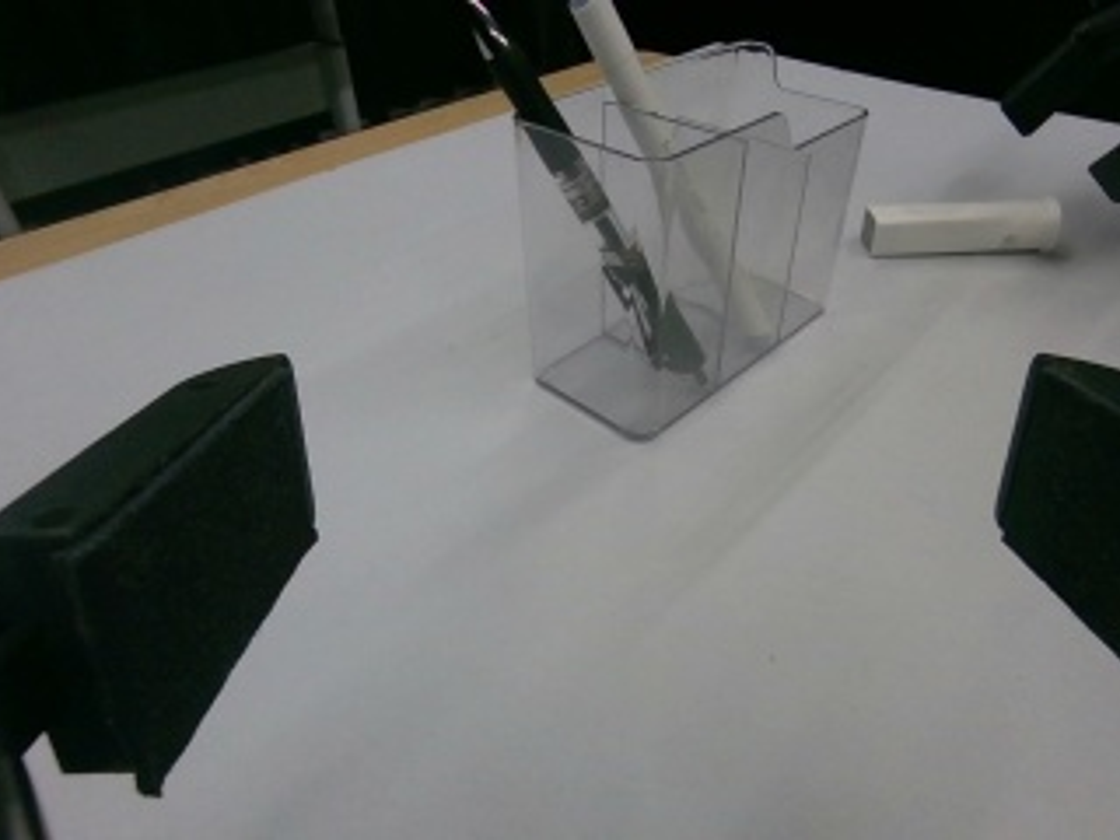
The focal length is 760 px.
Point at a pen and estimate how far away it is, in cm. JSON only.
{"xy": [670, 344], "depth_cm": 25.2}
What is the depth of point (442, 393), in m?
0.29
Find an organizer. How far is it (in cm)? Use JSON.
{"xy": [729, 208], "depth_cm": 23.9}
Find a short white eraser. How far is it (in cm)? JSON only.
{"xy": [974, 225], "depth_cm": 36.3}
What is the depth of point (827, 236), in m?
0.30
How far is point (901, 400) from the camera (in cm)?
28.8
